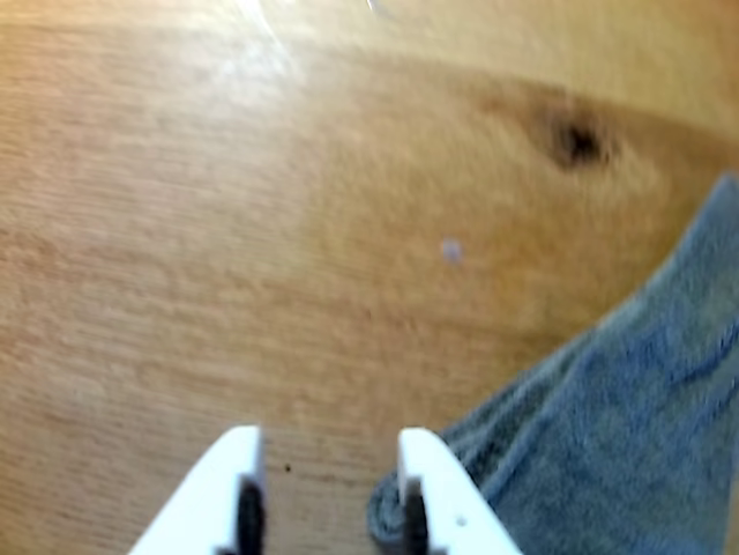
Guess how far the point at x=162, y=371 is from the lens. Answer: About 178 mm
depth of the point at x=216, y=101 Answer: About 214 mm
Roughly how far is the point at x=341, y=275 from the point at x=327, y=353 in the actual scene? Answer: About 30 mm
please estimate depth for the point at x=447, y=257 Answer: About 205 mm
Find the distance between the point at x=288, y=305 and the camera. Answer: About 191 mm
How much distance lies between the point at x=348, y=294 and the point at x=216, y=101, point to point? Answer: About 102 mm
